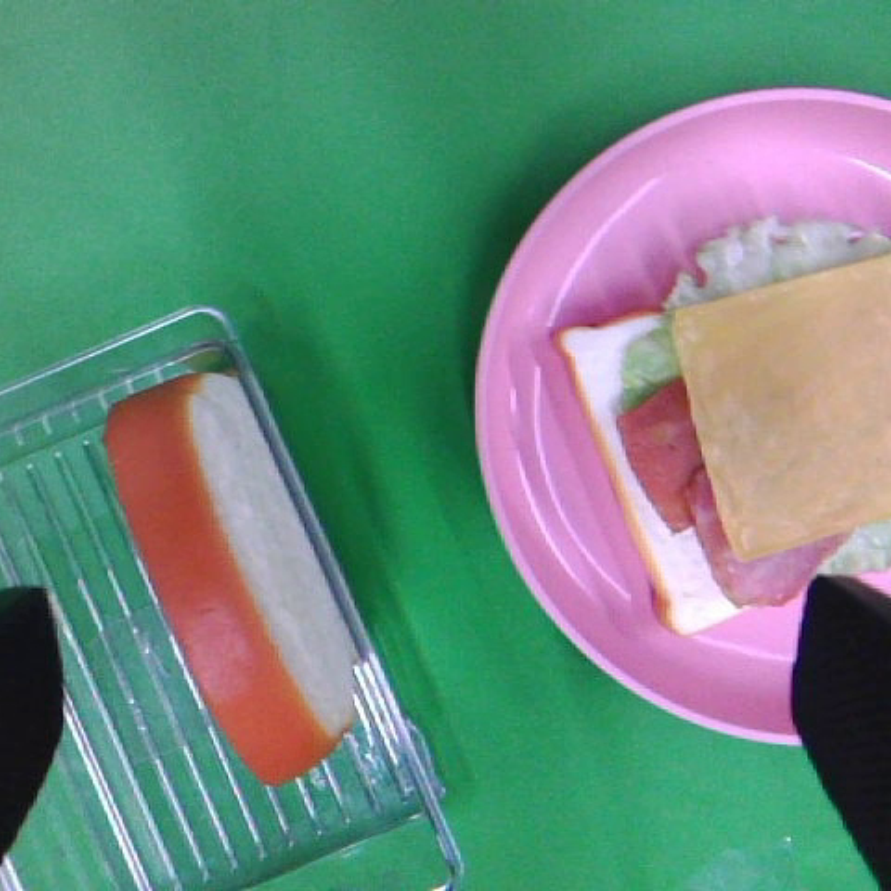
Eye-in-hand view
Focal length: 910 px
Q: Should a centred tool travel towards or away from the right side of the frame to grab the plate at (862, 158)?
A: towards
Q: If the gripper shifted slightly right, as seen from its camera, would its distance to the cheese square become larger or smaller?
A: smaller
Q: If the next step is grabbing the cheese square, which way, left or right in the camera image, should the gripper head?
A: right
